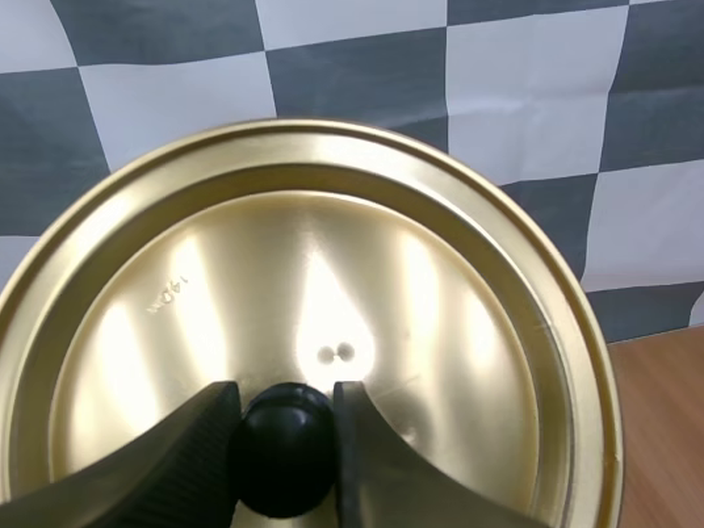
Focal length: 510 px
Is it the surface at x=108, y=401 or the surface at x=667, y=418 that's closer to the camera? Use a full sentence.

Of the surface at x=108, y=401 and the surface at x=667, y=418, nearest the camera position is the surface at x=108, y=401.

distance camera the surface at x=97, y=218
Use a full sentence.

Looking through the camera, the surface at x=97, y=218 is about 148 millimetres away.

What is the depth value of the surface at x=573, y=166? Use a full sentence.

The picture puts the surface at x=573, y=166 at a depth of 520 millimetres.

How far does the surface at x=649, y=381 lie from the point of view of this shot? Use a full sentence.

The camera depth at the surface at x=649, y=381 is 596 millimetres.

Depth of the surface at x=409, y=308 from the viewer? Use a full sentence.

From the viewpoint of this photo, the surface at x=409, y=308 is 153 millimetres away.

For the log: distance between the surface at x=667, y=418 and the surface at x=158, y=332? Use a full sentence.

The actual distance between the surface at x=667, y=418 and the surface at x=158, y=332 is close to 593 millimetres.

